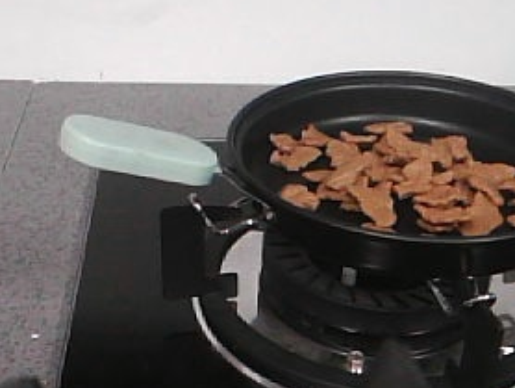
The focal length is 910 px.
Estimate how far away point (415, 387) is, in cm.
11.6
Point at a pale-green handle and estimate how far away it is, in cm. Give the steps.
Location: (113, 145)
Opposite edges: (62, 135), (218, 166)
Apparent size = sqrt((218 - 62)^2 + (166 - 135)^2) = 159 px
Physical size: about 6.2 cm
Depth = focal length * physical size / apparent size = 910 * 6.2 / 159 = 35.5 cm
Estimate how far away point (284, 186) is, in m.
0.421
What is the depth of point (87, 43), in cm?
65.9
